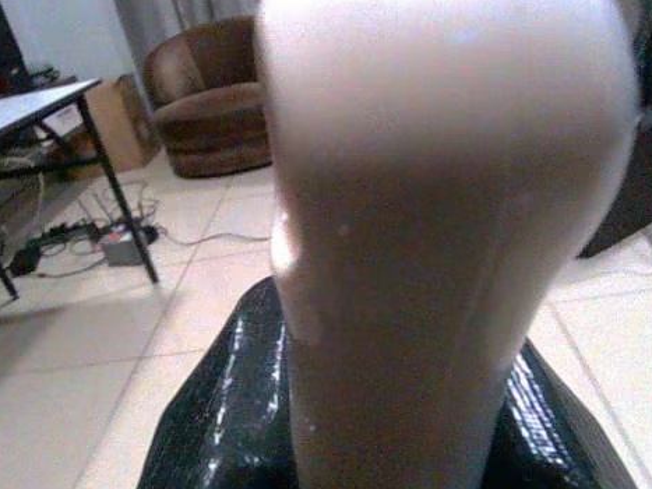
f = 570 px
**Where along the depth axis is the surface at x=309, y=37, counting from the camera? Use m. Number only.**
0.057

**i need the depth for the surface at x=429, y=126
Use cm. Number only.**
5.4

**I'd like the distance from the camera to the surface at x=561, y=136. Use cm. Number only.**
5.6

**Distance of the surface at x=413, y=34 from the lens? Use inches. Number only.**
2.2

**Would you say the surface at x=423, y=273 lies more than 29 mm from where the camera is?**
yes

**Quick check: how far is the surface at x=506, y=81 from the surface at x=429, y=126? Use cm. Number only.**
0.9

